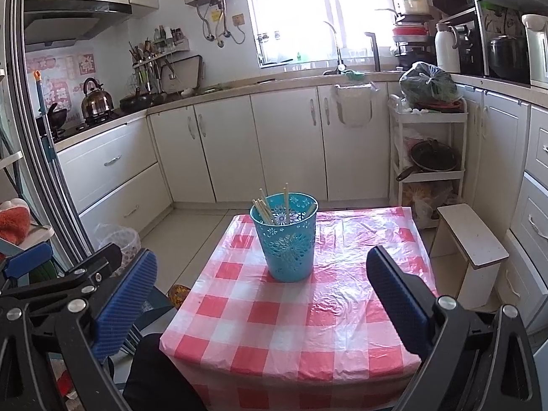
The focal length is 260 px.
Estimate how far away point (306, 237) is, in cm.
47.8
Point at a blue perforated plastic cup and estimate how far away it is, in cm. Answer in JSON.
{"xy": [288, 245], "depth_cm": 47.1}
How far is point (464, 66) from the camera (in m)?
0.970
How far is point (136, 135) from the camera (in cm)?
149.8
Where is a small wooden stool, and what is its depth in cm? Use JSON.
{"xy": [463, 241], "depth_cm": 67.5}
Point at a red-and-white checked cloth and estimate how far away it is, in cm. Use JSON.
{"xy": [260, 345], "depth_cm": 37.6}
